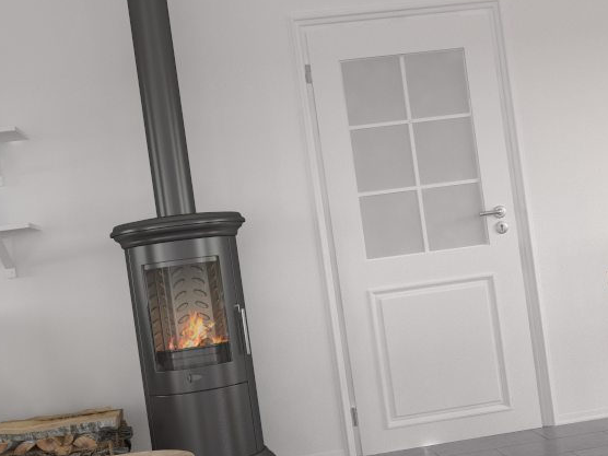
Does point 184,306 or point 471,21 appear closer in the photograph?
point 184,306

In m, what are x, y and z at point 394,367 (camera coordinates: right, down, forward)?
(0.42, 0.66, 4.52)

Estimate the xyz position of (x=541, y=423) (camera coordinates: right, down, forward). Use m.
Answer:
(1.14, 0.94, 4.54)

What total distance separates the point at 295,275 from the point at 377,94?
0.94 m

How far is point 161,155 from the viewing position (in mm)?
4069

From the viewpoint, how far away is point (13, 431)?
12.7 ft

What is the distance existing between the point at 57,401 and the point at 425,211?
1896 millimetres

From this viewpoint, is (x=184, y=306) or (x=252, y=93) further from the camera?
(x=252, y=93)

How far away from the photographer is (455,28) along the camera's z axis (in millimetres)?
4626

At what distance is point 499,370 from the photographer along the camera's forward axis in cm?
455

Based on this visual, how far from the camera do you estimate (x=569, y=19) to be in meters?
4.65

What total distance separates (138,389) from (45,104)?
53.0 inches

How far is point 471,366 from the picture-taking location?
454 cm

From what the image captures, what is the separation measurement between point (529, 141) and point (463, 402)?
50.9 inches

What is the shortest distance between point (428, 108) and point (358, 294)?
0.95m

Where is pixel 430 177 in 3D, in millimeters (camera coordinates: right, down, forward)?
(601, -240, 4600)

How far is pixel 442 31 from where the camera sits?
4.62m

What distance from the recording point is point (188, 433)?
3.87m

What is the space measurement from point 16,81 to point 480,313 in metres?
2.36

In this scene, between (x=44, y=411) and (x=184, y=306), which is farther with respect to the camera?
(x=44, y=411)

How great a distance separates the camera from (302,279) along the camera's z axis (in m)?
4.52
